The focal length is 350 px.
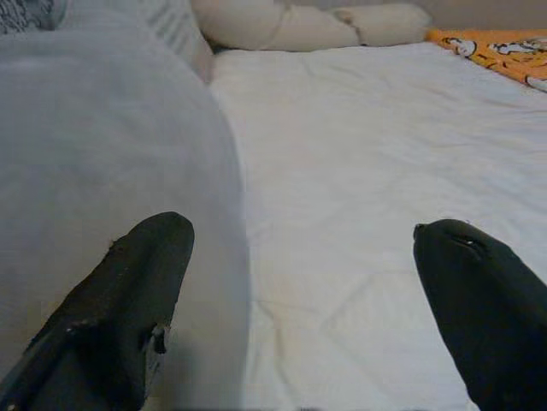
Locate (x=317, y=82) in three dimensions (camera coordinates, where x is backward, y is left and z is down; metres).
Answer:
(-0.809, -0.094, -0.290)

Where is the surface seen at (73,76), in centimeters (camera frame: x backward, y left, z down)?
(-19.9, 11.7, -7.5)

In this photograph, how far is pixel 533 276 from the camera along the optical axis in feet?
0.229

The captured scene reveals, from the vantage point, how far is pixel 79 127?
0.575ft

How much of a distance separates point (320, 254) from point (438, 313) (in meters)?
0.281

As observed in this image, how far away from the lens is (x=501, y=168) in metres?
0.516

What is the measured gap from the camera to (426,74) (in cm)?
84.7

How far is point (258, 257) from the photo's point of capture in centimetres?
36.4

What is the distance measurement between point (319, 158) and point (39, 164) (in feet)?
1.392

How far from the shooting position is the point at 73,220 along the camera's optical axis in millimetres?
145

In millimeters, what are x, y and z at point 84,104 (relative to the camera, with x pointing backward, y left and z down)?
(-188, 104, -56)

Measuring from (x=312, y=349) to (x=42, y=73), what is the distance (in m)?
0.263

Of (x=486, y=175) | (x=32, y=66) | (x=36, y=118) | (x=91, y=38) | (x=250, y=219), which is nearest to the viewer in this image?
(x=36, y=118)

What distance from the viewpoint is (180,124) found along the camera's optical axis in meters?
0.246

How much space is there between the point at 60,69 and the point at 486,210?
460mm

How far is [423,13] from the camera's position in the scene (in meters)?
1.100

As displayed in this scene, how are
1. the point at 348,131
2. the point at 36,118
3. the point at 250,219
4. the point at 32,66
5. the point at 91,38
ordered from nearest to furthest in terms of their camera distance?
the point at 36,118
the point at 32,66
the point at 91,38
the point at 250,219
the point at 348,131

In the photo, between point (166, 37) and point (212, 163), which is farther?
point (166, 37)

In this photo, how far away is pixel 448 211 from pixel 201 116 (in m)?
0.320

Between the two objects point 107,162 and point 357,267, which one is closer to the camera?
point 107,162

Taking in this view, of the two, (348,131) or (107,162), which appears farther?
(348,131)

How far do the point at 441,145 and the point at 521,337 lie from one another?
57.1cm

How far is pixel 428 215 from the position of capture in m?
0.426
